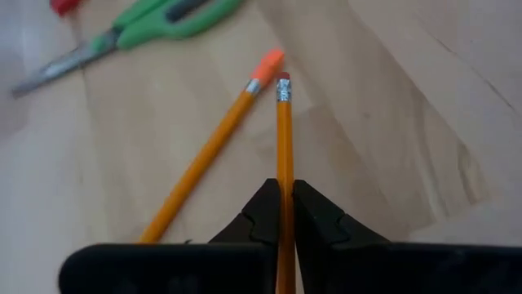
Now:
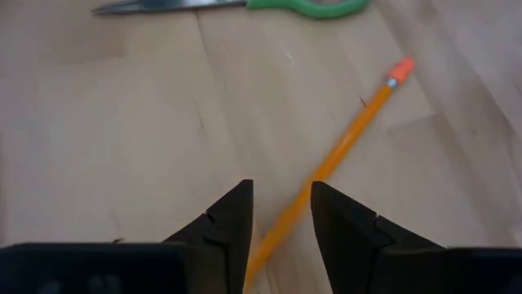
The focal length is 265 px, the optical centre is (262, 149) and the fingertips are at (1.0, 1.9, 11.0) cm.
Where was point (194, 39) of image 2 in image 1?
[79, 94]
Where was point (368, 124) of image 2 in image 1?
[230, 134]
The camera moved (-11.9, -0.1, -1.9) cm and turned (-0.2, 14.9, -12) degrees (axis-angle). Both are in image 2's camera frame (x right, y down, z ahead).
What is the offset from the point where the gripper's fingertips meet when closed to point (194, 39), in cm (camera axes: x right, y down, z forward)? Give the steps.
Same point in image 1: (79, 94)
Lens distortion: small
Without the rotation = (79, 94) rotated by (0.2, -14.9, 12) degrees = (-26, 24)
Disparity in x = -26 - 194 = -220 px
Pixels from centre = -26 - 262 = -288 px
Depth = (focal length × move right - pixels from centre × move ahead) / disparity = (265 × (-11.9) - (-288) × (-1.9)) / (-220) = (-3153.5 - 547.2) / (-220) = -3700.7 / (-220) = 16.8 cm
Right of the camera = (x - centre x) × depth / focal length = (194 - 262) × 16.8 / 265 = -4.3 cm
Down from the camera = (y - centre y) × depth / focal length = (39 - 149) × 16.8 / 265 = -7.0 cm
From the fingertips = (right, down, depth) - fingertips = (-4.3, -7.0, 16.8) - (1.0, 1.9, 11.0) = (-5.3, -8.9, 5.8) cm
Would closing now pinch that exact spot? no
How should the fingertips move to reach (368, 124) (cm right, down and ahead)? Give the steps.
Same point in image 1: (230, 134)
Lens distortion: small
Without the rotation = (230, 134) rotated by (0.2, -14.9, 12) degrees = (161, 118)
Disparity in x = 161 - 368 = -207 px
Pixels from centre = 161 - 262 = -101 px
Depth = (focal length × move right - pixels from centre × move ahead) / disparity = (265 × (-11.9) - (-101) × (-1.9)) / (-207) = (-3153.5 - 191.9) / (-207) = -3345.4 / (-207) = 16.2 cm
Right of the camera = (x - centre x) × depth / focal length = (368 - 262) × 16.2 / 265 = 6.5 cm
Down from the camera = (y - centre y) × depth / focal length = (124 - 149) × 16.2 / 265 = -1.5 cm
From the fingertips = (right, down, depth) - fingertips = (6.5, -1.5, 16.2) - (1.0, 1.9, 11.0) = (5.5, -3.4, 5.2) cm
Would closing now pinch that exact spot? no
